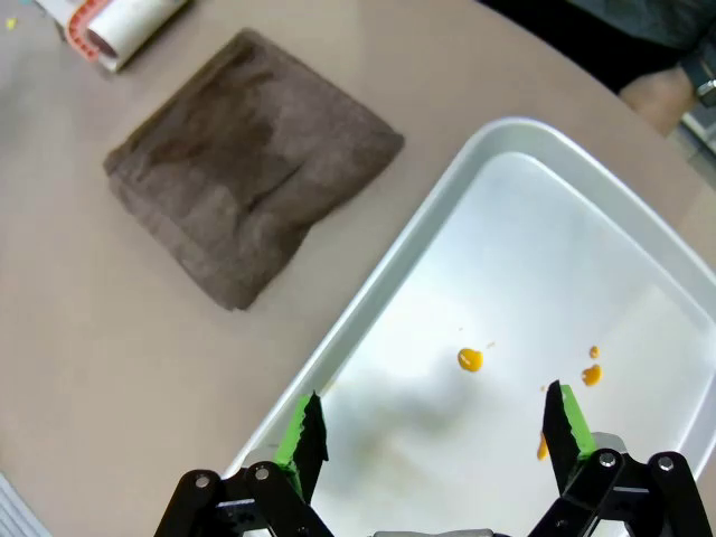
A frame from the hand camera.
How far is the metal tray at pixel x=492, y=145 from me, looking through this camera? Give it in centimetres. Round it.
about 25 centimetres
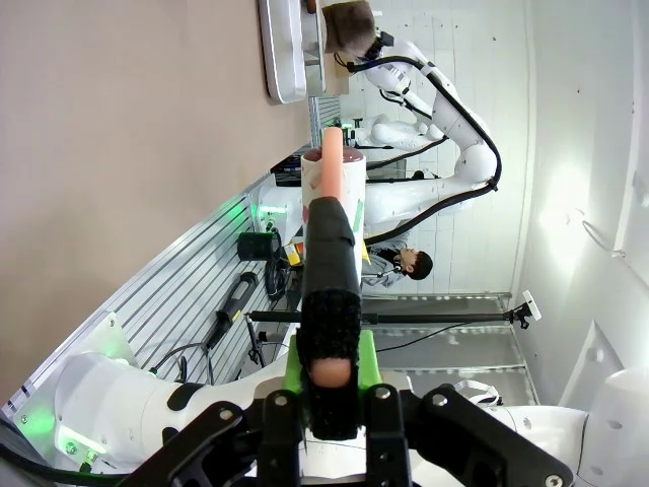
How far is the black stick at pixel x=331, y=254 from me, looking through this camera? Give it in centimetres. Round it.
about 13 centimetres
